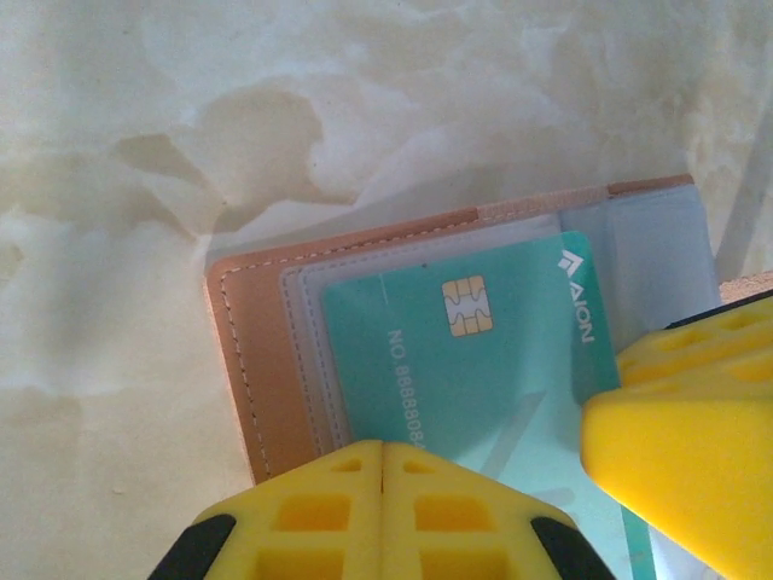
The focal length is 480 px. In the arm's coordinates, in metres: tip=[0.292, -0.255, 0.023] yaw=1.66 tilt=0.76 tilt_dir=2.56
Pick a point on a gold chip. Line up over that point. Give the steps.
Gold chip: pixel (469, 307)
Going straight down, the gripper lands at: (359, 457)
Error right in the picture ≈ 0.009 m
Error up in the picture ≈ 0.031 m
Picture right, in the arm's axes = (cos(yaw), sin(yaw)) = (cos(1.66), sin(1.66)) = (-0.089, 0.996)
Picture up, in the arm's axes = (-sin(yaw), cos(yaw)) = (-0.996, -0.089)
Move = error right · picture right + error up · picture up = 0.009 · (-0.089, 0.996) + 0.031 · (-0.996, -0.089) = (-0.032, 0.006) m
New position = tip + move = (0.292, -0.255) + (-0.032, 0.006) = (0.260, -0.249) m
Distance to move = √((-0.032)² + 0.006²) = 0.033 m
Lined up to begin with (within 0.02 m)? 0.033 ≥ 0.02, so no
